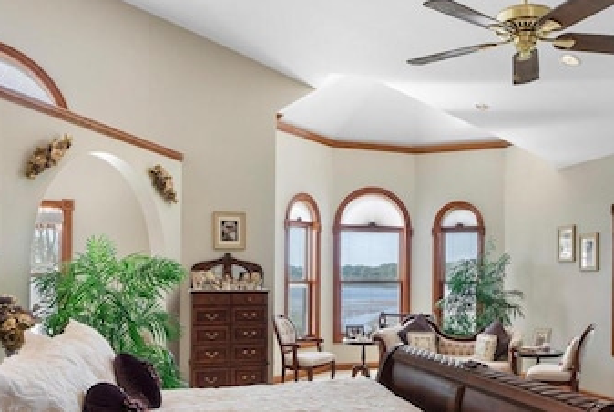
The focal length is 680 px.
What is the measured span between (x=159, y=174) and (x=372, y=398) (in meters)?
4.22

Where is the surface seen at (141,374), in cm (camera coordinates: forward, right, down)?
(318, -74, 77)

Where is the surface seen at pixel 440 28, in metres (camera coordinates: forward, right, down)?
(5.46, 1.07, -1.41)

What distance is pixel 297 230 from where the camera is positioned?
8.94 m

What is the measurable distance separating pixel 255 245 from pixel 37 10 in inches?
124

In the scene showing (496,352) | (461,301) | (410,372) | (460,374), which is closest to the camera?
(460,374)

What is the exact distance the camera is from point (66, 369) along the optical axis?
2415mm

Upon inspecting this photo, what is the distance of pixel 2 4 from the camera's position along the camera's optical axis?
7466mm

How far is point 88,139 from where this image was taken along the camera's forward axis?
5920mm

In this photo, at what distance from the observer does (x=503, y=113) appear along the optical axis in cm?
665

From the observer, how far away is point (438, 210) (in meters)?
9.27

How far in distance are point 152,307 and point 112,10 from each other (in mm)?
3488

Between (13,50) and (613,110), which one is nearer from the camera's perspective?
(613,110)

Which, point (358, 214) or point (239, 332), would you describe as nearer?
point (239, 332)

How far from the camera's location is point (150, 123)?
7.47 m

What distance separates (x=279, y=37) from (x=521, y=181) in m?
3.63

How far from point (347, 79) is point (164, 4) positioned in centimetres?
209

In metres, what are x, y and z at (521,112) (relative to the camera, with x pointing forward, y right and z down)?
(6.48, 2.09, -0.92)

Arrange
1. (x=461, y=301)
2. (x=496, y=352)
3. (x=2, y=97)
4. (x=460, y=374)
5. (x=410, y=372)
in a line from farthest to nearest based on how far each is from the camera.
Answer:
(x=461, y=301) → (x=496, y=352) → (x=2, y=97) → (x=410, y=372) → (x=460, y=374)

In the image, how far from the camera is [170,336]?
570cm

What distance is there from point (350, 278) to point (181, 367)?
300 cm

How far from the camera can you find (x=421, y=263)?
30.5 feet

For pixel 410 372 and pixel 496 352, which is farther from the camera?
pixel 496 352
